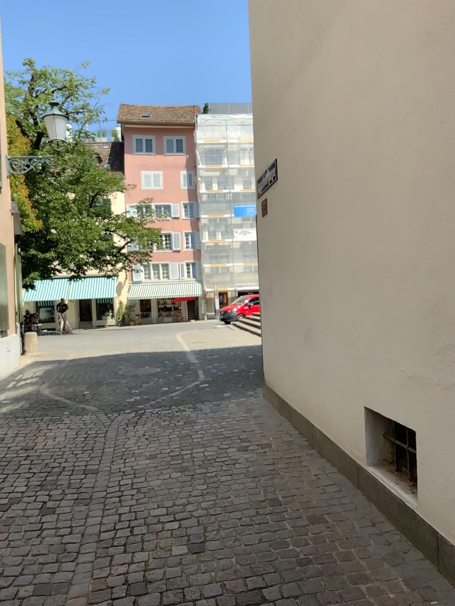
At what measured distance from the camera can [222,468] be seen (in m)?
3.80

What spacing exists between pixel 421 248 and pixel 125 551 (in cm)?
219

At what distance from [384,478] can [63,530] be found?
1.89m

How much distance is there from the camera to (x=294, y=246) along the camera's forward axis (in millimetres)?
4602

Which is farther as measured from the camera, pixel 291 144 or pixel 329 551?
pixel 291 144

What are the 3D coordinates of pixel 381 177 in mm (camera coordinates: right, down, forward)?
(836, -676, 2779)

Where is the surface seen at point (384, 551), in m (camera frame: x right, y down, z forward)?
(0.78, 1.25, 2.54)

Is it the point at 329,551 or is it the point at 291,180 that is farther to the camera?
the point at 291,180

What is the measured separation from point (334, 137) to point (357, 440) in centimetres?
201

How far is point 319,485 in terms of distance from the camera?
11.1ft

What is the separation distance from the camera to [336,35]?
11.0 feet

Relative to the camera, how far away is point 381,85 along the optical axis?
2725 mm

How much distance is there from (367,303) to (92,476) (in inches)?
94.2

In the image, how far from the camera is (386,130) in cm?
269

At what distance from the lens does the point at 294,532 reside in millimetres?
2791

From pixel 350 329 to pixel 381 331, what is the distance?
0.47 meters

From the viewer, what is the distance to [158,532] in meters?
2.90

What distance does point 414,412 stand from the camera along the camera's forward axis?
2529 mm

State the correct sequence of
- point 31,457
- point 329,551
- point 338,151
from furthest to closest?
point 31,457 > point 338,151 > point 329,551

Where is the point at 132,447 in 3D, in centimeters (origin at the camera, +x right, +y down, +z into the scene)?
(-83, 127, 443)

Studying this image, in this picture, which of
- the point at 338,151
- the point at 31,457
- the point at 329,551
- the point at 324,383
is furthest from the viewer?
the point at 31,457

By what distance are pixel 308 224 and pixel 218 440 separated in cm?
201

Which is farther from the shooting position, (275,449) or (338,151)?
(275,449)
